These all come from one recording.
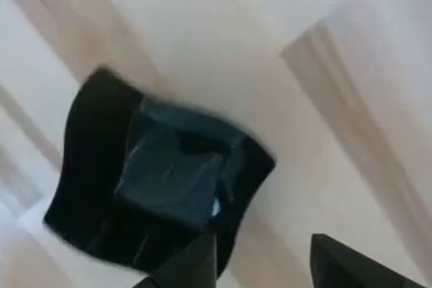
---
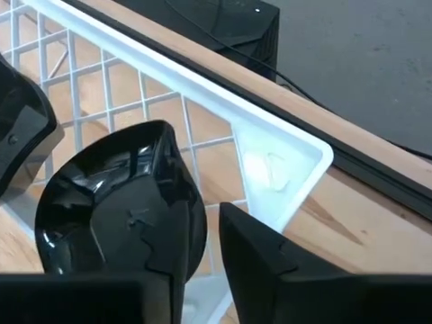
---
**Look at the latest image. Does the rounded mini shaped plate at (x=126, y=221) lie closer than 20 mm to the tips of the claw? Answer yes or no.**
no

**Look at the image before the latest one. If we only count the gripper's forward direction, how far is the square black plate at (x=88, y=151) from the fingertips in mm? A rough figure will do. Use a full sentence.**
Projected onto the approach axis, the distance from the fingertips to the square black plate at (x=88, y=151) comes to 70 mm.

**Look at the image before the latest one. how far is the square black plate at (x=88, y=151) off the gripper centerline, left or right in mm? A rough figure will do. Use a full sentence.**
Relative to the jaws, the side-to-side position of the square black plate at (x=88, y=151) is 79 mm left.

